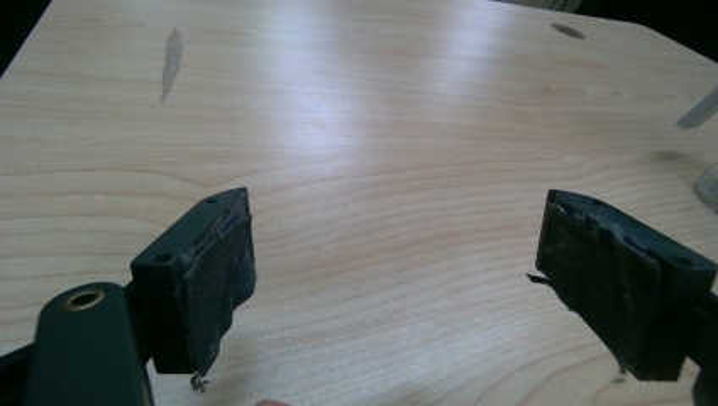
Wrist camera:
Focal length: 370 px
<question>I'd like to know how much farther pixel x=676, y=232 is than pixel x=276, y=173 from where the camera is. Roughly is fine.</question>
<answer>39mm</answer>
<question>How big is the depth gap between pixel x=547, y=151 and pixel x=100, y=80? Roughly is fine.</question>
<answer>52mm</answer>
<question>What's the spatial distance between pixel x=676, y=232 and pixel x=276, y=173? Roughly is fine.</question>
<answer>227mm</answer>
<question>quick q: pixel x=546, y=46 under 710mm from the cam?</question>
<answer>Yes</answer>
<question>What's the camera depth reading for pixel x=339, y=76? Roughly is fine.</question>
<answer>252mm</answer>
